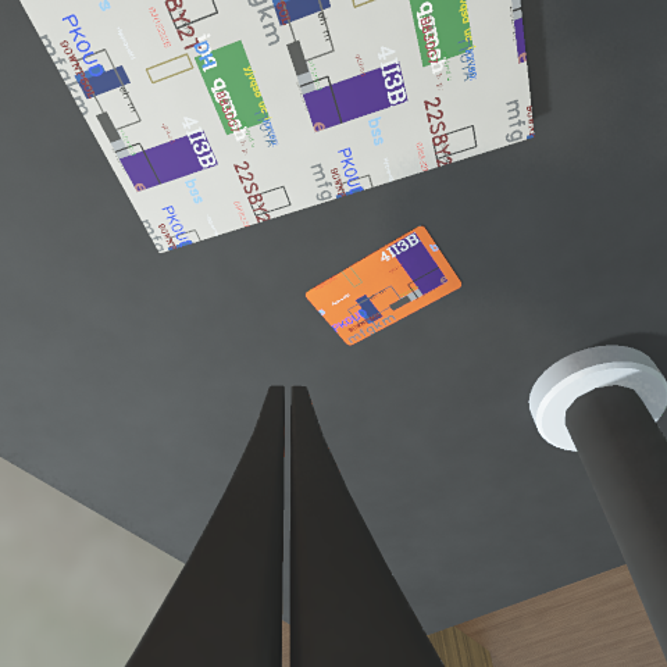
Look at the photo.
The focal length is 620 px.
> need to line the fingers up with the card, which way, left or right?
Right
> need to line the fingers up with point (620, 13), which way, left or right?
Right
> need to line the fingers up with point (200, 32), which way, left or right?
Left
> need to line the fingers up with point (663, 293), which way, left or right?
Right
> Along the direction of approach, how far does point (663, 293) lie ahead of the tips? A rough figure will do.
26 centimetres
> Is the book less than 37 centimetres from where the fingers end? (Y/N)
Y
